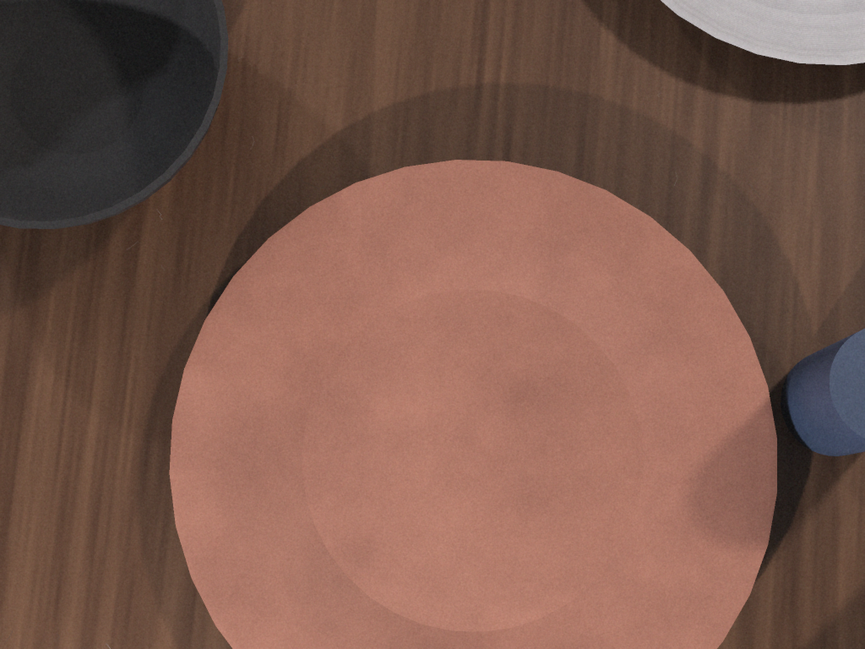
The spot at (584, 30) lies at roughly 64 cm from the camera.
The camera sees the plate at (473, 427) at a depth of 61 cm.
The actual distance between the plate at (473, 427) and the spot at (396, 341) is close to 5 cm.
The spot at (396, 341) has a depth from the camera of 61 cm.
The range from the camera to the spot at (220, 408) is 60 cm.
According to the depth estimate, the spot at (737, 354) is 60 cm from the camera.
